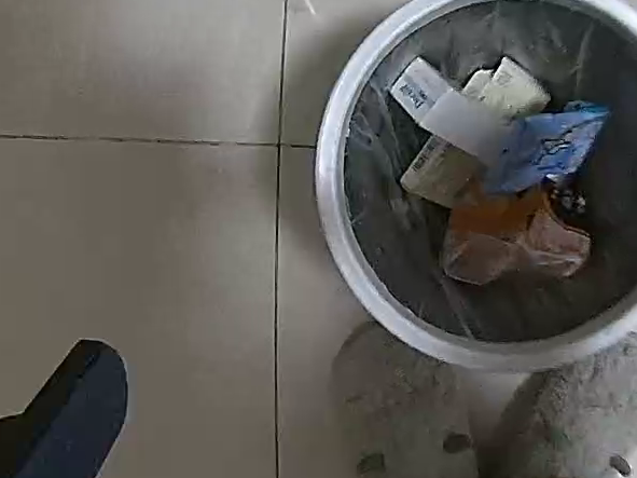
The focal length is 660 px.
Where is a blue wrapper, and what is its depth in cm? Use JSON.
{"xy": [542, 146], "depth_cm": 51.0}
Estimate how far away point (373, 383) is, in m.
0.63
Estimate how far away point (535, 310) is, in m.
0.46
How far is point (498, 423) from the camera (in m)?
0.65
